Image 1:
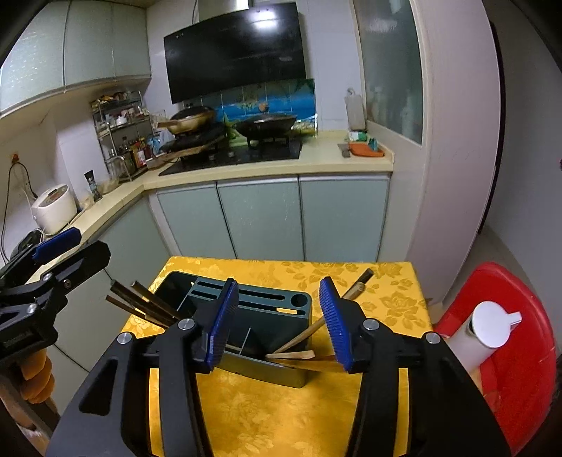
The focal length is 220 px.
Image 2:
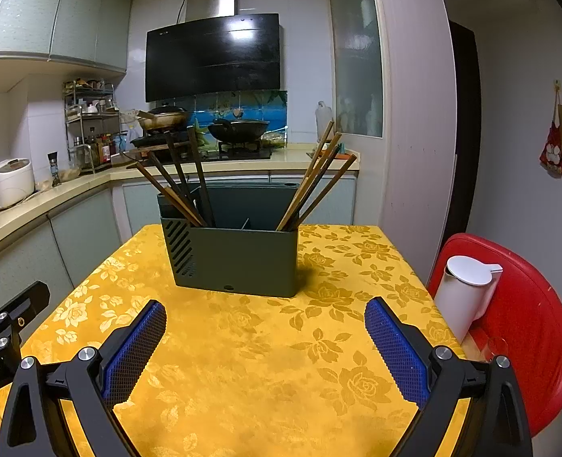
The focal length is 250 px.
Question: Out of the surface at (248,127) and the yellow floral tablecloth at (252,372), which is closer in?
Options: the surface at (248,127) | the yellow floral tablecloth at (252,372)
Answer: the yellow floral tablecloth at (252,372)

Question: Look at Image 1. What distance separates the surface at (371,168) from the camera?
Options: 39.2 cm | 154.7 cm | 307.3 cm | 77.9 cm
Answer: 77.9 cm

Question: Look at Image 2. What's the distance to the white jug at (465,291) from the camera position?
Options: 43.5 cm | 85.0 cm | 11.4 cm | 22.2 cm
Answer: 43.5 cm

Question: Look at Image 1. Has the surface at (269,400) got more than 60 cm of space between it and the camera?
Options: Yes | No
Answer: No

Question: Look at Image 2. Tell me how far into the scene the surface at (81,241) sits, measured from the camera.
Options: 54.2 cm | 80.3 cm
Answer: 80.3 cm

